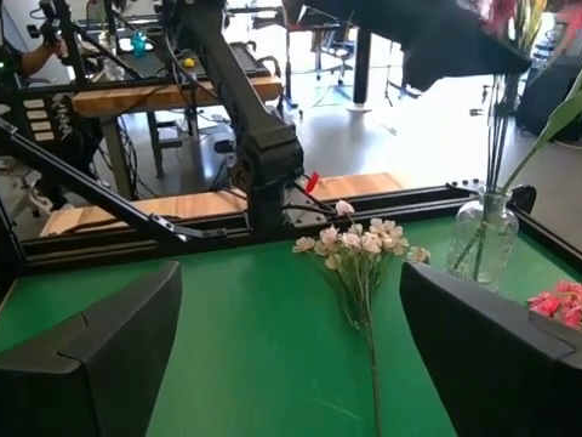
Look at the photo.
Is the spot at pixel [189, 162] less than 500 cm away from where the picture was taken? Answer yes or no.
Yes
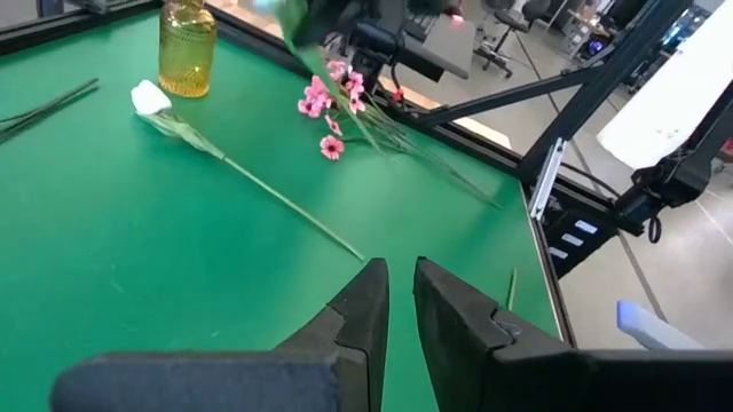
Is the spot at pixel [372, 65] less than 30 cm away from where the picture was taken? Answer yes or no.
No
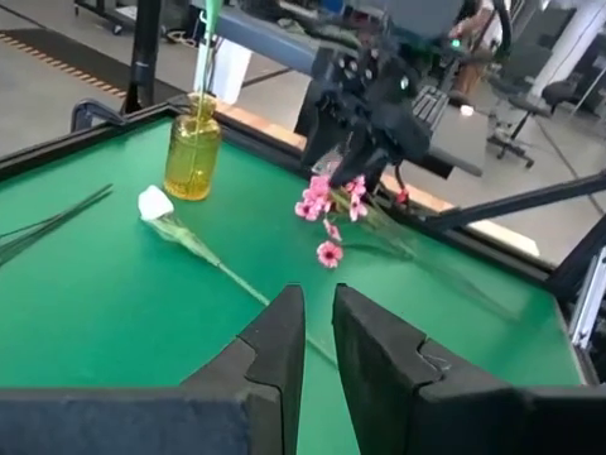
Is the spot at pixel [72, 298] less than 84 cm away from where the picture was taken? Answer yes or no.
Yes
